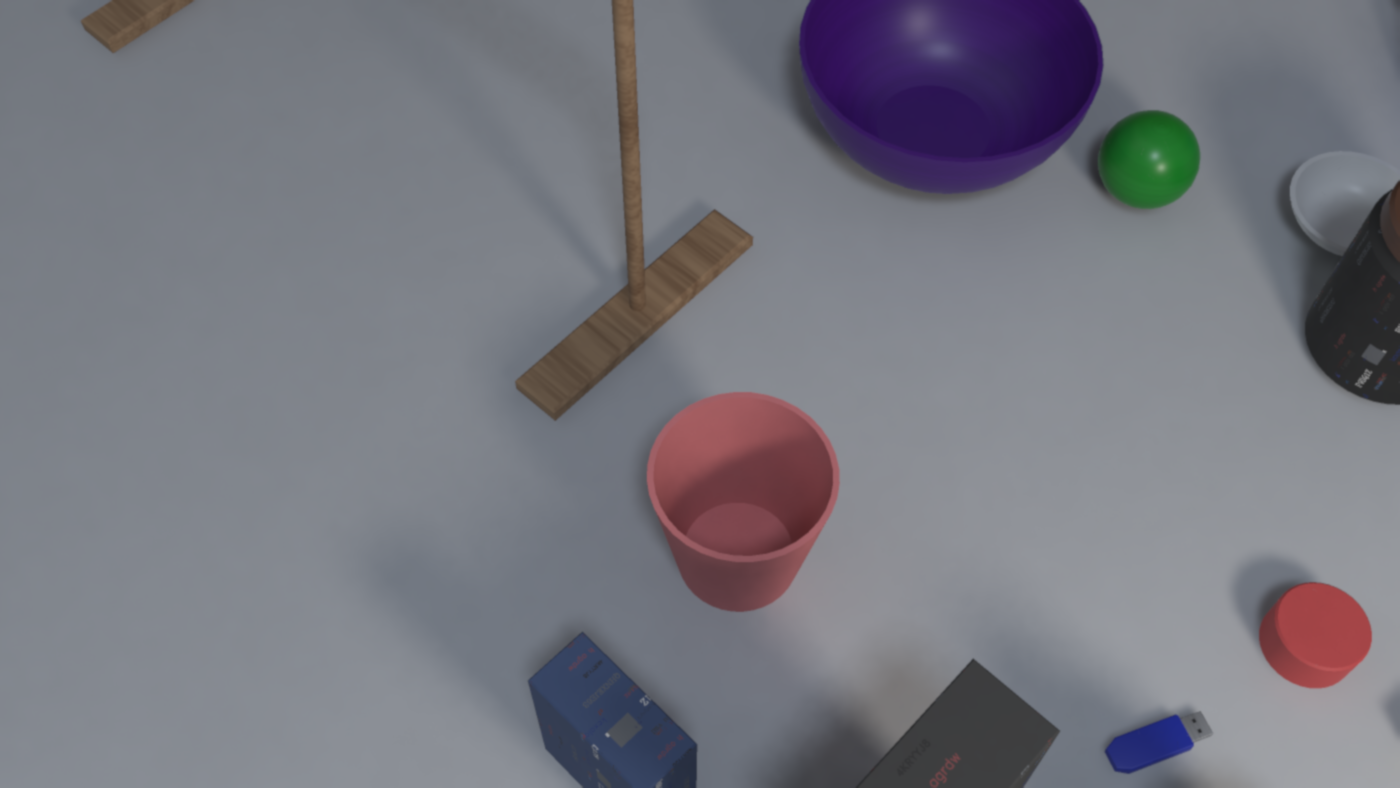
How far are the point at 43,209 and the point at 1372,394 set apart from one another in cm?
75.6

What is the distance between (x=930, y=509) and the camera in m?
0.77

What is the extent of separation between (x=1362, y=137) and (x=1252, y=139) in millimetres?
68

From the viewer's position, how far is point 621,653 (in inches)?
28.72

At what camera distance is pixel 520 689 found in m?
0.72

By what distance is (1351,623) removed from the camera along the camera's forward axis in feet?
2.34

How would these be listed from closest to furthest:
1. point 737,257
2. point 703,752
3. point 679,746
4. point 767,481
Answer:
point 679,746
point 703,752
point 767,481
point 737,257

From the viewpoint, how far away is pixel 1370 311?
29.81 inches

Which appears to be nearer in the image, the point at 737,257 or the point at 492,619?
the point at 492,619

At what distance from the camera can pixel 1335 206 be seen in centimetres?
87.3

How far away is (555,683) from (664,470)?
0.410 ft

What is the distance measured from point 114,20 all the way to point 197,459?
0.32 m

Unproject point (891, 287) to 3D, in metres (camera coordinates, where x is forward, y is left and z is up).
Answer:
(0.845, -0.109, 0.061)

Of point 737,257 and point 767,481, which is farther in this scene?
point 737,257

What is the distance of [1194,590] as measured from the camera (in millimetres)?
749

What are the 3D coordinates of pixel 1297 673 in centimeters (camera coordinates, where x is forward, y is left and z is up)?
(71.4, -28.7, -13.4)

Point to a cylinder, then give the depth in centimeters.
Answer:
(1315,635), 70.9 centimeters

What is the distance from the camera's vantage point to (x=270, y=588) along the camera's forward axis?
74.6cm

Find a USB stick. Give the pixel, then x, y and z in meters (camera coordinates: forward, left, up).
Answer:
[1156,742], at (0.700, -0.215, -0.164)
